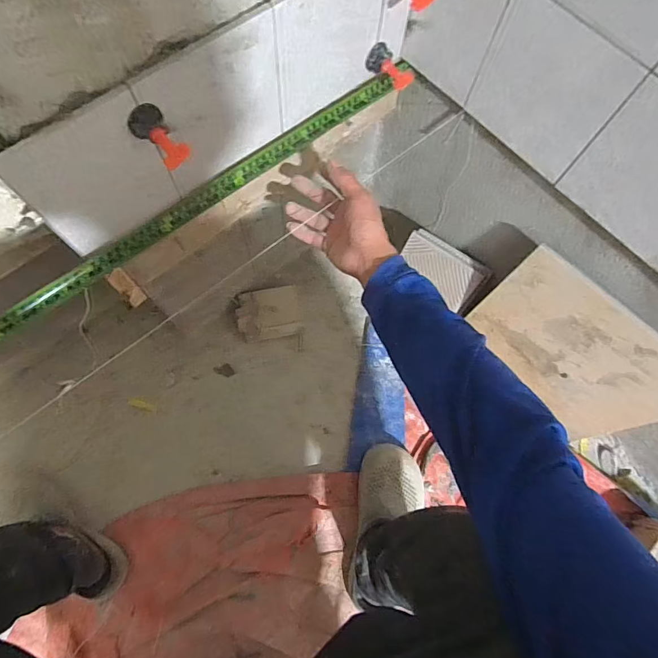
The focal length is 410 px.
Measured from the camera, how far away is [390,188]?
817mm

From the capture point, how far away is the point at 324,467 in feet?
2.45

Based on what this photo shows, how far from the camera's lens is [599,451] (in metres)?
0.77

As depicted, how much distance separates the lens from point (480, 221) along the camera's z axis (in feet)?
2.25

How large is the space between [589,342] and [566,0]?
16.50 inches

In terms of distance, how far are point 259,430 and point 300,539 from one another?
0.664 feet

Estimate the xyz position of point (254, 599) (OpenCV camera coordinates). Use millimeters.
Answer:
(-125, 448, 670)

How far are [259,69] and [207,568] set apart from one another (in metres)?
0.73

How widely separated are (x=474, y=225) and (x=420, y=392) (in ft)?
1.37

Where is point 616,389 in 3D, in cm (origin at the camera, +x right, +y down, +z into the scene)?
(42.9, 9.2, 63.6)

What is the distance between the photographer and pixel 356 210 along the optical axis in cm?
45.0

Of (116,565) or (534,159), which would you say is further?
(116,565)

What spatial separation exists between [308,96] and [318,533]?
2.158ft

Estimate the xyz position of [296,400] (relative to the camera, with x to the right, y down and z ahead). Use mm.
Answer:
(-64, 140, 792)

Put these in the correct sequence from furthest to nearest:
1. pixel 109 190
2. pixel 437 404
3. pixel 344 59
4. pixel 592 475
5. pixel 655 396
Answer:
pixel 592 475 > pixel 655 396 > pixel 344 59 > pixel 109 190 > pixel 437 404

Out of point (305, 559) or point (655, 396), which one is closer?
point (655, 396)

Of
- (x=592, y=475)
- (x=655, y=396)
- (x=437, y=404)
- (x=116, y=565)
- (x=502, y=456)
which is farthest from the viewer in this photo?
(x=592, y=475)

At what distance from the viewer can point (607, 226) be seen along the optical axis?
0.49m

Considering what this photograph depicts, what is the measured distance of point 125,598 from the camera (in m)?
0.67

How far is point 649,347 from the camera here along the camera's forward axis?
1.793ft

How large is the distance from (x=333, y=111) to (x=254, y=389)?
1.614 feet

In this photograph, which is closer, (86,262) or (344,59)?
(86,262)

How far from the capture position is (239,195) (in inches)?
21.92
